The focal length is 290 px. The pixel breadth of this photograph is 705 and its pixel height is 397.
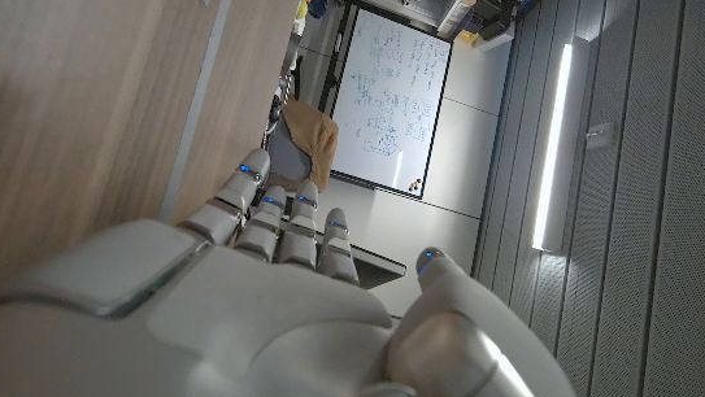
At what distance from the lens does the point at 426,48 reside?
219.0 centimetres

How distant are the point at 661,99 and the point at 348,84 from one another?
5.562 ft

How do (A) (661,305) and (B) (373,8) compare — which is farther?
(B) (373,8)

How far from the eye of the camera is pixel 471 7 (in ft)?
7.017

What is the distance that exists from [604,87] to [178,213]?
220.4cm

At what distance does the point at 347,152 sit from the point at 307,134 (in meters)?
0.455

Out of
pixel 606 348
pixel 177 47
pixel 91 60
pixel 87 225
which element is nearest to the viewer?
pixel 91 60

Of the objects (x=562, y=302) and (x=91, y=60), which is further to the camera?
(x=562, y=302)

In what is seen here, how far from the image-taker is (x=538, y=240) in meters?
1.694

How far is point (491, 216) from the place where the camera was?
7.718 feet

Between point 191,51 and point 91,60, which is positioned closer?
point 91,60

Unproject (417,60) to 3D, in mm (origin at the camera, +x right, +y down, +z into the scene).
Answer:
(494, -973, 2172)

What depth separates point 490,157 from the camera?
2.513m

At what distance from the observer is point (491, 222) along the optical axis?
233.4 cm

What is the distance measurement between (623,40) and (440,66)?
1045 millimetres

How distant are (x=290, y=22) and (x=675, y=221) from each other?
1654 millimetres

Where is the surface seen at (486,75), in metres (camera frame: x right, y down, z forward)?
(1.192, -1.013, 2.543)

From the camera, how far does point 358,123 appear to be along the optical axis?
6.780 ft

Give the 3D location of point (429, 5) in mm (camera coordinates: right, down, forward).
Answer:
(607, -1413, 2260)

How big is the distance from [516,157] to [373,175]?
1148mm

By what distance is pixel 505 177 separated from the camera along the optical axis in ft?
7.543

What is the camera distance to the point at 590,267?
1486 millimetres

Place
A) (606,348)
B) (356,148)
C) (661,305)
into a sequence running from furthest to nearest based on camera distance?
(356,148), (606,348), (661,305)
